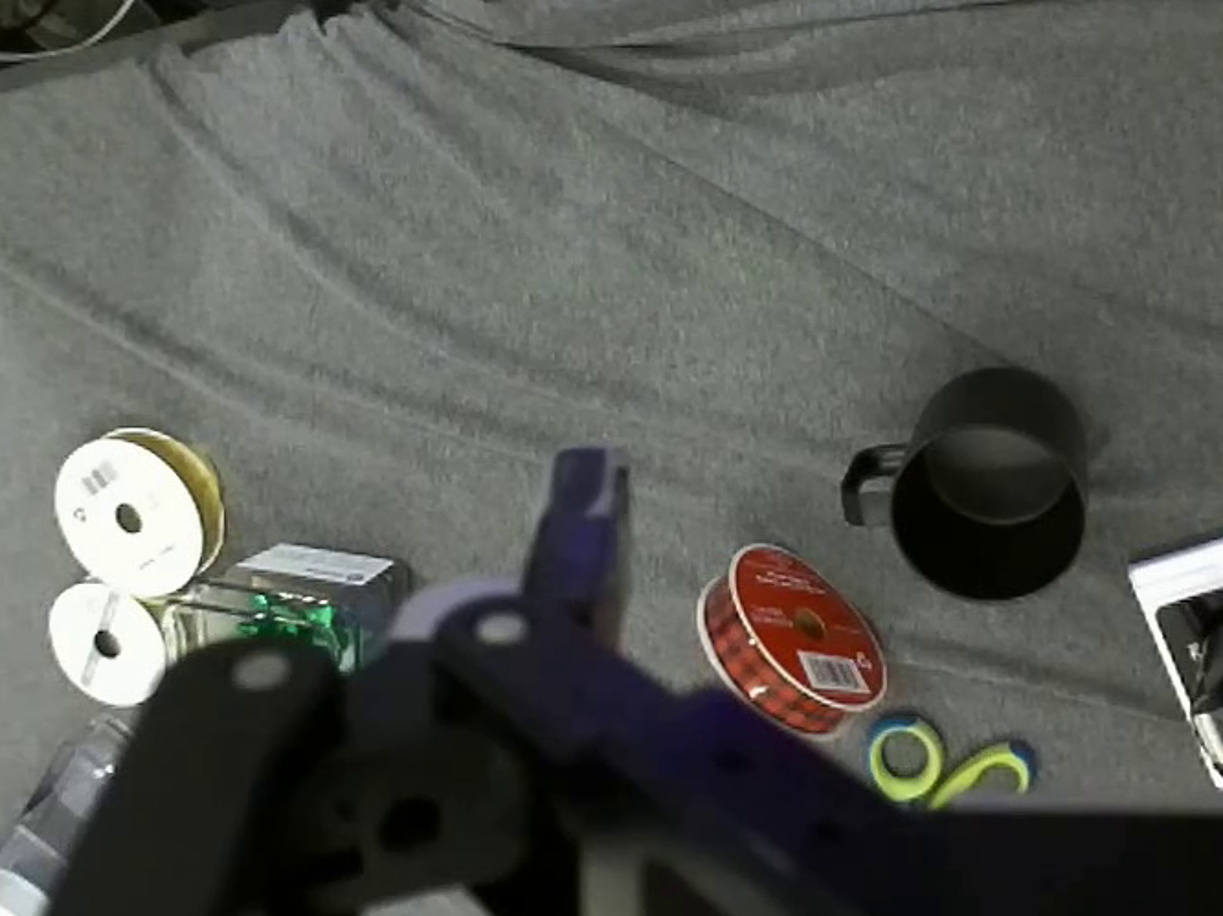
* **the black cup width (real):** 4.0 inches
